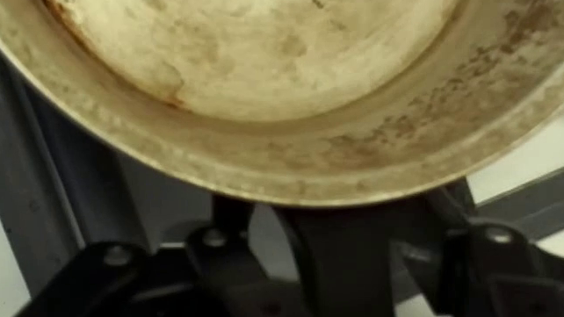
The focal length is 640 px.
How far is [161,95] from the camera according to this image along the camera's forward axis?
161mm

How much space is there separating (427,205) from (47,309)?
84mm

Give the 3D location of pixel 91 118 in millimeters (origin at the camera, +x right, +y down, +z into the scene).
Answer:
(-35, -7, 114)

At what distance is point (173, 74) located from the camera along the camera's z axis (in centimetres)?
16.3

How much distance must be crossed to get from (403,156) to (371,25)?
0.05 m

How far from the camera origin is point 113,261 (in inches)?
4.50

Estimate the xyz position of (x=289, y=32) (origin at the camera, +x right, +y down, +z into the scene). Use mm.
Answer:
(2, -34, 174)

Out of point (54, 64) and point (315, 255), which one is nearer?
point (54, 64)

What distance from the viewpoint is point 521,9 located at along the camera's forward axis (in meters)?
0.16

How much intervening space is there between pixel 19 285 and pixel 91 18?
0.11 m

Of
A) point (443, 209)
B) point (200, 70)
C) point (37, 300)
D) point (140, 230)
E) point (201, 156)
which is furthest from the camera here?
point (140, 230)

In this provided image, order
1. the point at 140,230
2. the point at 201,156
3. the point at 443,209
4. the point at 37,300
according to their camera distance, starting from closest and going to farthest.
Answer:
1. the point at 37,300
2. the point at 201,156
3. the point at 443,209
4. the point at 140,230

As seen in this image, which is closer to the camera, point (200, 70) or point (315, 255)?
point (315, 255)

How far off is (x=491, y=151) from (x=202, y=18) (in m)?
0.08

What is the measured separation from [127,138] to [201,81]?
2.03 inches

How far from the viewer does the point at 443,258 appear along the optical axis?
14.1 cm

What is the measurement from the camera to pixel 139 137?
0.390 feet

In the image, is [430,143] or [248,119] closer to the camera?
[430,143]

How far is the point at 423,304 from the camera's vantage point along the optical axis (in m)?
0.23

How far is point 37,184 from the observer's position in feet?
0.61

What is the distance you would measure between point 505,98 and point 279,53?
0.06 meters

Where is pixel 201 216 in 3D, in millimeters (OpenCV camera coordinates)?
(-27, 19, 213)

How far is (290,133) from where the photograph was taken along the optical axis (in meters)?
0.16
